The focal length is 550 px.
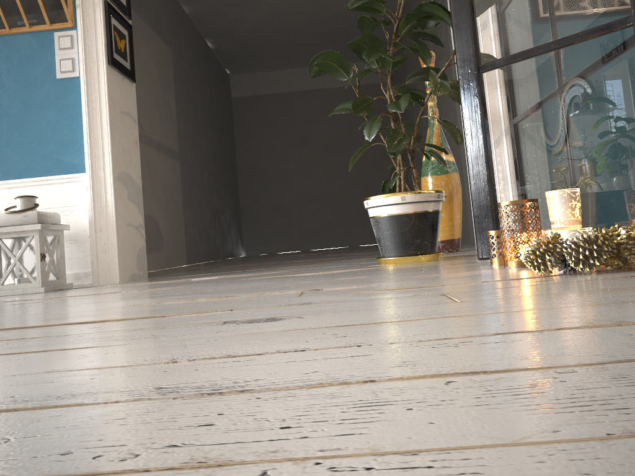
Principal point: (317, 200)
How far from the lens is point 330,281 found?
1657 mm

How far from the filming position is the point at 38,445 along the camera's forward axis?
14.8 inches

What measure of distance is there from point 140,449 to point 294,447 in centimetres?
10

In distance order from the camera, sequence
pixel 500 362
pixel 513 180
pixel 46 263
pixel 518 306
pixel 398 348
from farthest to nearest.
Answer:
1. pixel 46 263
2. pixel 513 180
3. pixel 518 306
4. pixel 398 348
5. pixel 500 362

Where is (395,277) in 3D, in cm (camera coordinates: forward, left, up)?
(160, -23, -22)

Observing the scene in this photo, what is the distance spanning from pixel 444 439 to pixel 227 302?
1.00 m

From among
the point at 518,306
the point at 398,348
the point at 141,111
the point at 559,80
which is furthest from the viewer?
the point at 141,111

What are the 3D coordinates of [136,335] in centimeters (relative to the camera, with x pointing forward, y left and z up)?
(87, 29, -21)

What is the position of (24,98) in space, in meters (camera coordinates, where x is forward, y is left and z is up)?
(2.98, 1.59, 0.55)

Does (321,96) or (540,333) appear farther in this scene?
(321,96)

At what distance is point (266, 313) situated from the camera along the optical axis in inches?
39.4

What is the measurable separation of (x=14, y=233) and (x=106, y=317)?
175cm

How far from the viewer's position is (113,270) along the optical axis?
113 inches

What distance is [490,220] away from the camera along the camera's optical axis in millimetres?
1843

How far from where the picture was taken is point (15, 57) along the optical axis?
2997mm

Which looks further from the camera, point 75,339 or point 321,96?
point 321,96

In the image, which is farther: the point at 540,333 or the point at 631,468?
the point at 540,333

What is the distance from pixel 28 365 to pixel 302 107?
27.9 ft

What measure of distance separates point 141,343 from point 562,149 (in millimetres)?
1388

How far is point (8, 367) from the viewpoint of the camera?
693 millimetres

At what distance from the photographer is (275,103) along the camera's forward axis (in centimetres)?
904

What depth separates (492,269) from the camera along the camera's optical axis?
60.8 inches

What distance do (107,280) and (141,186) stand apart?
2.20 ft
